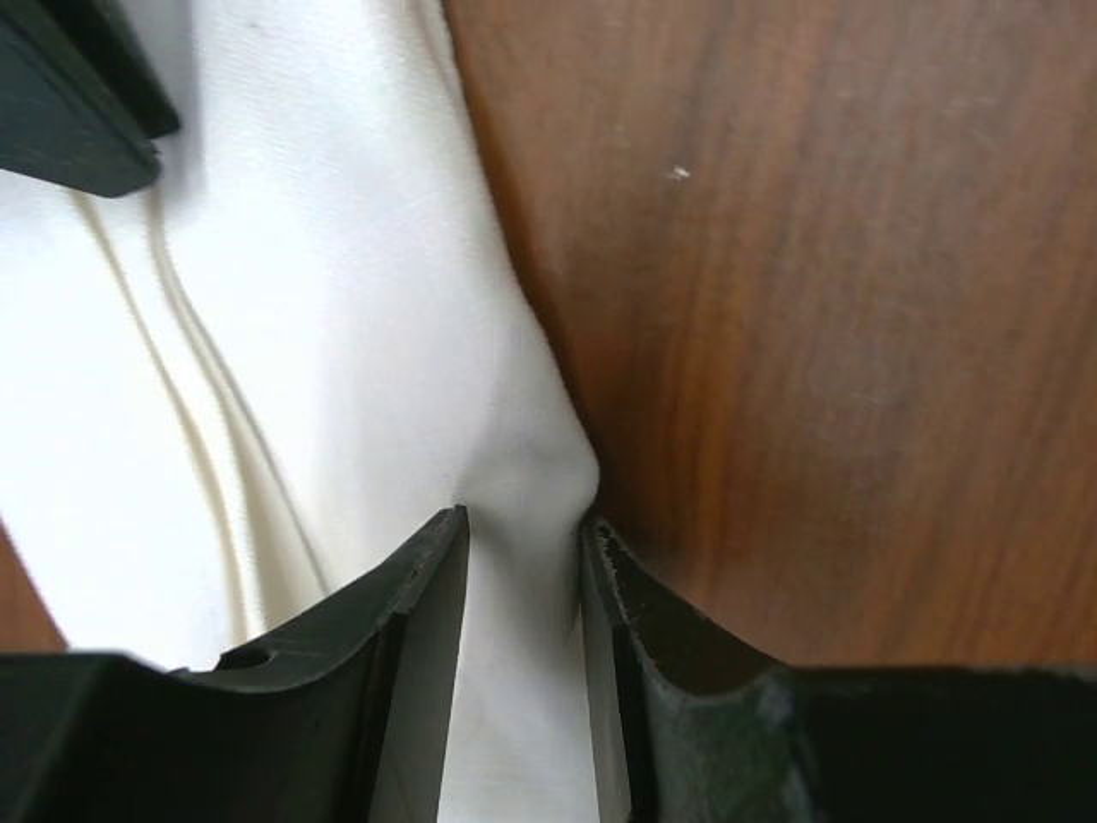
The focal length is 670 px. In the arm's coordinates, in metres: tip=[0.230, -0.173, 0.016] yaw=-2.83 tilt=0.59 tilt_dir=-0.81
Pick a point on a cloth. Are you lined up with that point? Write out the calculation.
Cloth: pixel (276, 355)
Spot straight below the gripper: (522, 527)
Gap right in the image ≈ -0.058 m
Gap up in the image ≈ 0.035 m
Image right, in the arm's axes = (cos(yaw), sin(yaw)) = (cos(-2.83), sin(-2.83)) = (-0.952, -0.307)
Image up, in the arm's axes = (-sin(yaw), cos(yaw)) = (0.307, -0.952)
Move = gap right × image right + gap up × image up = -0.058 × (-0.952, -0.307) + 0.035 × (0.307, -0.952) = (0.066, -0.016) m
Target = tip + move = (0.230, -0.173) + (0.066, -0.016) = (0.296, -0.189) m
Length of the move = √(0.066² + (-0.016)²) = 0.068 m
Lined up (within 0.02 m)? 0.068 ≥ 0.02, so no
